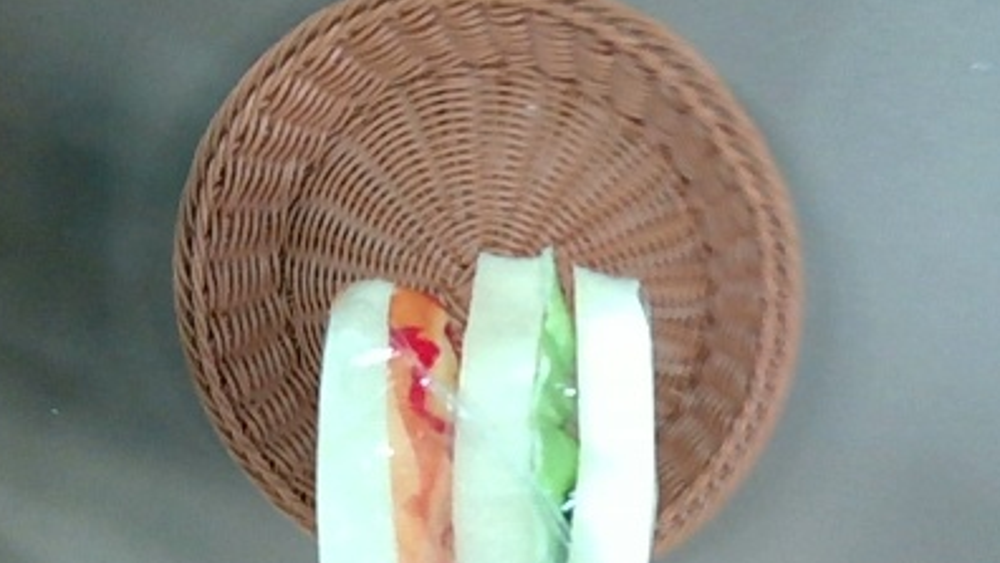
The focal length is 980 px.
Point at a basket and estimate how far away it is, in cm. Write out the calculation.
Pixel: (453, 114)
Edge pixels: (177, 234), (800, 275)
Span in the image = sqrt((800 - 177)**2 + (275 - 234)**2) = 624 px
Real span ~ 28.8 cm
Depth = focal length * real span / span in the image = 980 * 28.8 / 624 = 45.2 cm
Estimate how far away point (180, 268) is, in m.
0.46
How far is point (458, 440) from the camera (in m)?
0.15
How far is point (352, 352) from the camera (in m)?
0.16
